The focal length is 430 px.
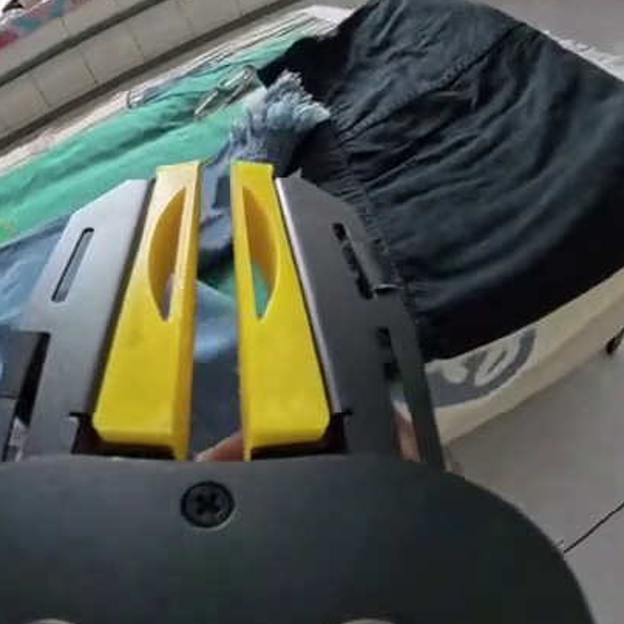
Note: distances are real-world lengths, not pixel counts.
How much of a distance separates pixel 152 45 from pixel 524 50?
1.751 m

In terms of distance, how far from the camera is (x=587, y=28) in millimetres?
1442

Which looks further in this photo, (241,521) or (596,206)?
(596,206)

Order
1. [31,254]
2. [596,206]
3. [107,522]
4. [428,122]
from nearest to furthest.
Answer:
1. [107,522]
2. [596,206]
3. [428,122]
4. [31,254]

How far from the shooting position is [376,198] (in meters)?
0.405

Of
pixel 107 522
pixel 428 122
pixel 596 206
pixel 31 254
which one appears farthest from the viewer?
pixel 31 254

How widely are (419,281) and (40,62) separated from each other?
193.7cm

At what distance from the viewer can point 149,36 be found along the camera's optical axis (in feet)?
4.996

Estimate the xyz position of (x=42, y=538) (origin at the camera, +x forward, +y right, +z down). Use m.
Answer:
(0.046, -0.031, 0.031)

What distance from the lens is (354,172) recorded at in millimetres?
432

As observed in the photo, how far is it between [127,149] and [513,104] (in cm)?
73.8

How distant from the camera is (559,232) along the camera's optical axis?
29.3 centimetres

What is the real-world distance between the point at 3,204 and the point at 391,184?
87.0 cm

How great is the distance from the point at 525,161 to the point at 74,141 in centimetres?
94.2

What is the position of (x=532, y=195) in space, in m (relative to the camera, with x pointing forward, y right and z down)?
(0.323, 0.180, -0.081)

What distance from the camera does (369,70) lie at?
527 millimetres

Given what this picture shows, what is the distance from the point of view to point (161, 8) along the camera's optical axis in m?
1.457

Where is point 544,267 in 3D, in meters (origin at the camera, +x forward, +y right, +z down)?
(0.297, 0.168, -0.022)

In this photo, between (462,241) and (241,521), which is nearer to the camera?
(241,521)

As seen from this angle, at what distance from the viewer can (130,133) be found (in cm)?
81.1

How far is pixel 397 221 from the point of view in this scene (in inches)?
14.89

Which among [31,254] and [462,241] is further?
[31,254]

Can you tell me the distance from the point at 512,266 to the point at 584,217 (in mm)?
67
